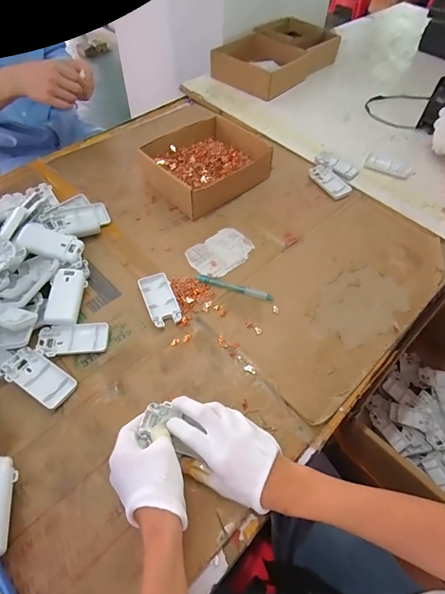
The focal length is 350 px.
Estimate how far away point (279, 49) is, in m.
0.972
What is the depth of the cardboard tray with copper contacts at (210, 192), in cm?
72.2
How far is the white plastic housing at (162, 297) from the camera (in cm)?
54.9
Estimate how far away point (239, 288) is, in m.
0.569
